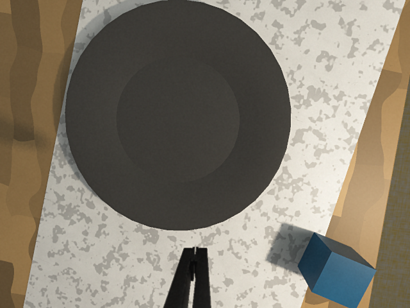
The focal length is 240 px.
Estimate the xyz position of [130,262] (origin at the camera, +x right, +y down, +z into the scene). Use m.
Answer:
(-0.089, 0.129, 0.291)

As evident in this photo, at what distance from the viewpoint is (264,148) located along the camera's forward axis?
0.253 m

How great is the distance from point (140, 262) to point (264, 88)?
243 mm

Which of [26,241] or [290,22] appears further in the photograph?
[26,241]

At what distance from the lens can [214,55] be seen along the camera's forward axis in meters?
0.253

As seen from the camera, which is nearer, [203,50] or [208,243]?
[203,50]

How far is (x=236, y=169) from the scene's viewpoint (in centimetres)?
26.1

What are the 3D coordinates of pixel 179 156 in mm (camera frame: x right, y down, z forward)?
(-29, 2, 270)

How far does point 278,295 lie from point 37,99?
14.11 inches

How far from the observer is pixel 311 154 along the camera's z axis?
10.37 inches

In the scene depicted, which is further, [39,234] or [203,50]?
[39,234]

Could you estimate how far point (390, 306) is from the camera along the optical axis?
3.514 feet

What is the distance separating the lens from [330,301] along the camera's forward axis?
0.279 metres

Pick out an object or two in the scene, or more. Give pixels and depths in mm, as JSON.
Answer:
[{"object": "plate", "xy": [177, 114], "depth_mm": 265}, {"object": "cube", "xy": [335, 271], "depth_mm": 229}]

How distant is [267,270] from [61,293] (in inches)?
9.99

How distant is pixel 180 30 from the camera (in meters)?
0.249

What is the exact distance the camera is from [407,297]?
106.1cm

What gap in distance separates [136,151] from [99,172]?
0.046 meters
